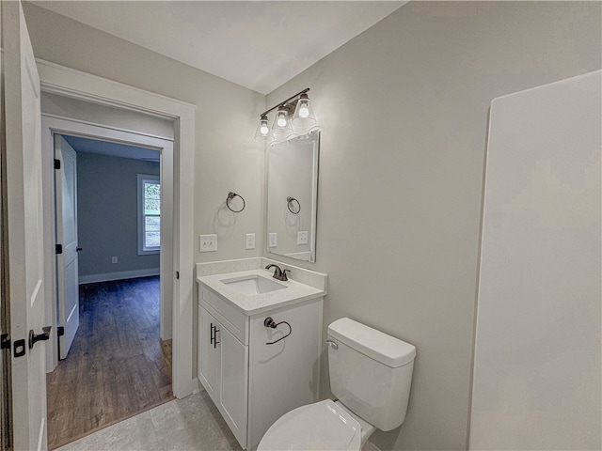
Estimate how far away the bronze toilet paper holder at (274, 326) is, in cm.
134.8
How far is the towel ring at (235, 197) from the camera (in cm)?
198.1
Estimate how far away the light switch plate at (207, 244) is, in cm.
190.0
